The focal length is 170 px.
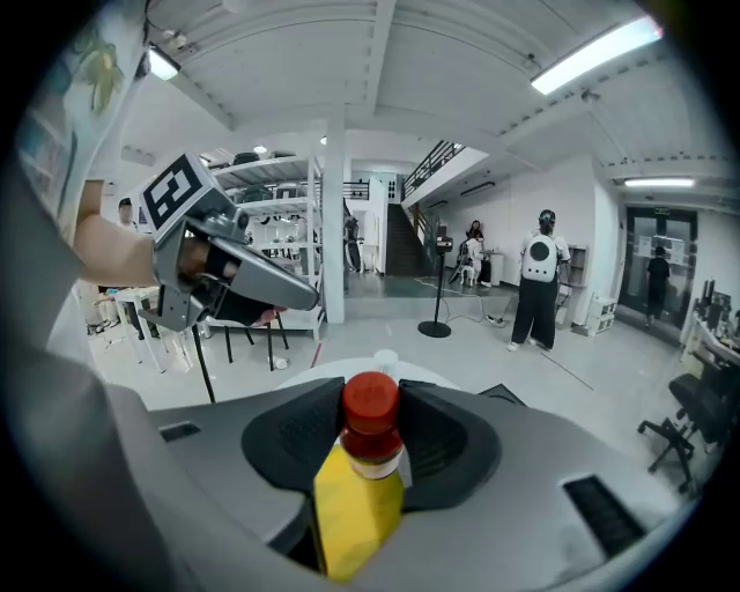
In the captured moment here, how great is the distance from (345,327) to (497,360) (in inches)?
70.82

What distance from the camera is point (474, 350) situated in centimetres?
168.1

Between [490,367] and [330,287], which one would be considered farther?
[330,287]

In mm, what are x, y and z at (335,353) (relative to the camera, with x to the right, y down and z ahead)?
(-344, 613, 1687)

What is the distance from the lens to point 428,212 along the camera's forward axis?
613.7 centimetres

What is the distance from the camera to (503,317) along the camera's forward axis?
247.0cm

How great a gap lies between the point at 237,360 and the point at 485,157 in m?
4.456

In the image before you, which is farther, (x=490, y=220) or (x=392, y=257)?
(x=392, y=257)

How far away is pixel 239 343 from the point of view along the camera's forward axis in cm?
167.8

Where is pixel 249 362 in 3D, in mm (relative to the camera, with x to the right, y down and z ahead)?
(-1161, 675, 1418)

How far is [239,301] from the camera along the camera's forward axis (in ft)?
0.519

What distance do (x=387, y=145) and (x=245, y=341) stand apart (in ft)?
24.352

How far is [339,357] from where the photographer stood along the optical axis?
1615 millimetres

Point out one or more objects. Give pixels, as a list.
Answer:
- small red-capped bottle (371, 408)

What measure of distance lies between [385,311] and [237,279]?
7.994ft

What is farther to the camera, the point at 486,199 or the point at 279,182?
the point at 486,199

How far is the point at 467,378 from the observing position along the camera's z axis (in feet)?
4.256

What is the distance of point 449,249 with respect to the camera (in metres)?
1.745
